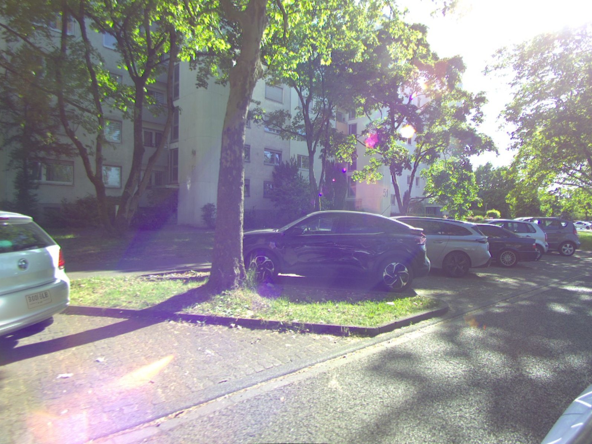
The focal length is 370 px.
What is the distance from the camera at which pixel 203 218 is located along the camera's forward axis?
75.0ft

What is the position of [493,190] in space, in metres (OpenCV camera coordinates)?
(38.75, -5.89, 72.32)

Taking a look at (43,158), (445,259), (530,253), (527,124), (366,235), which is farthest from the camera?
(527,124)

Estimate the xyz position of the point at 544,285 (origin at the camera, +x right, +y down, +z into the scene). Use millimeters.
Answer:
(5774, 1425, 8623)

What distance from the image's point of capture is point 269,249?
25.4 feet

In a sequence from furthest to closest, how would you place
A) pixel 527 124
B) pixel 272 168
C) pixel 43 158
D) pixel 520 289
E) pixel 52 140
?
pixel 272 168
pixel 527 124
pixel 43 158
pixel 52 140
pixel 520 289

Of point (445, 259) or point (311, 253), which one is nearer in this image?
point (311, 253)

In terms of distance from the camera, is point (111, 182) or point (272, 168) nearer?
point (111, 182)

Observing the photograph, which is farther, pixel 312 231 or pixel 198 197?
pixel 198 197

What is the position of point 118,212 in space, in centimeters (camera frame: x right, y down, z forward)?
(-678, -34, 1394)

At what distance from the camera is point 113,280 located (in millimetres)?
6840

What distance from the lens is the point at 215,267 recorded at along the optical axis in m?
5.85

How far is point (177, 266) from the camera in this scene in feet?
27.3

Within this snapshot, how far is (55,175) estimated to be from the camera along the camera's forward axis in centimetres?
2085

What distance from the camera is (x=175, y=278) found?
713 cm

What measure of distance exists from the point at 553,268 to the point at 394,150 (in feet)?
43.7

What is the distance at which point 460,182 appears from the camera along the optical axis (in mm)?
23528

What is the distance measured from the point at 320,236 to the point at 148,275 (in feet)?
11.4

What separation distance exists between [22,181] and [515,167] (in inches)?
1981

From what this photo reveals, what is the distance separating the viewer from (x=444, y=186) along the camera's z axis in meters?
24.3

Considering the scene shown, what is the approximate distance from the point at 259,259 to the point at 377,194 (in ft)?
106

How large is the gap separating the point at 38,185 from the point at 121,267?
1387cm

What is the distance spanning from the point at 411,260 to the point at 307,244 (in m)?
2.10
